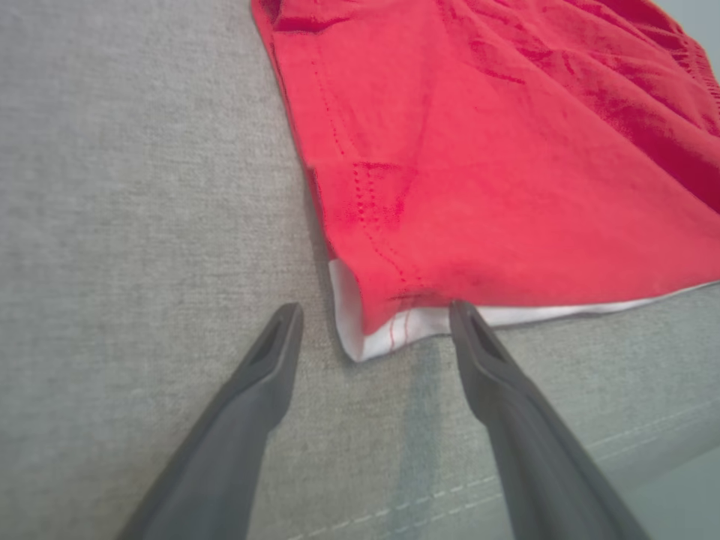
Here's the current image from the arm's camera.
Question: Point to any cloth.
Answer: column 502, row 151

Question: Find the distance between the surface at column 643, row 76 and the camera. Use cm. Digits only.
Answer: 19

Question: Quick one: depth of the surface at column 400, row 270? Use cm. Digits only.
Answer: 10

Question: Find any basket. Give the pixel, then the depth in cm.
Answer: No basket in view.

